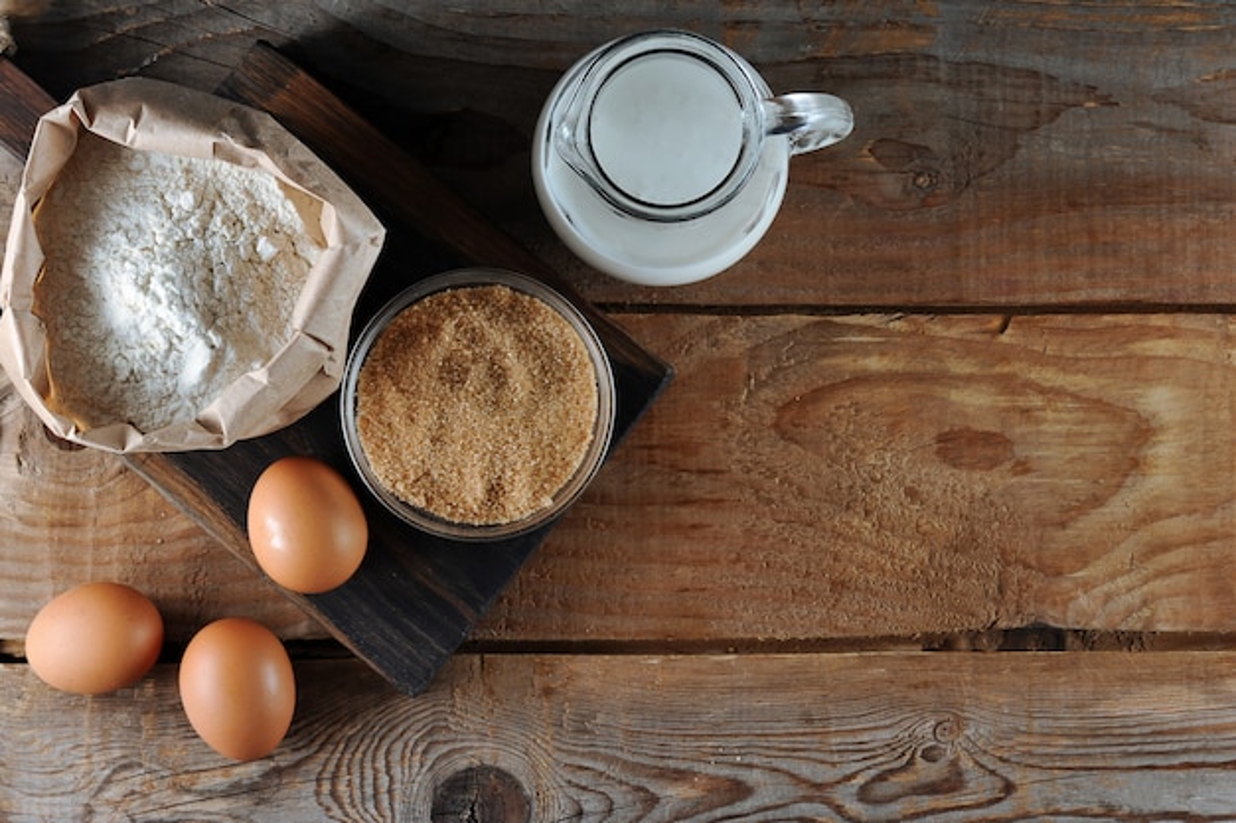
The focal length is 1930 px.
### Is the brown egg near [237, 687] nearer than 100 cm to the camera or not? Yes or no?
Yes

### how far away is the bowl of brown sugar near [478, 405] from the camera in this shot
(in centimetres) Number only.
75.2

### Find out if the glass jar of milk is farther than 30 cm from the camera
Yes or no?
Yes

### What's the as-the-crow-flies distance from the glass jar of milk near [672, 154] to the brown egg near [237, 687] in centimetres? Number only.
26.6

